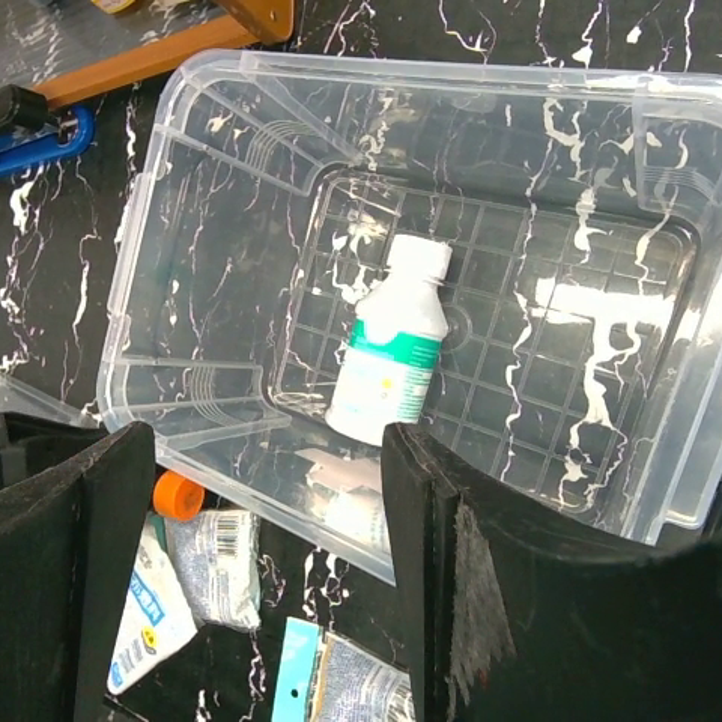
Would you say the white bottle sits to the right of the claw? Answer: Yes.
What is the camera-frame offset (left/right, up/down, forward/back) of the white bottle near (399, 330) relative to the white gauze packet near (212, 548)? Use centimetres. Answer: 10.0 cm to the right, 12.9 cm up, 8.6 cm back.
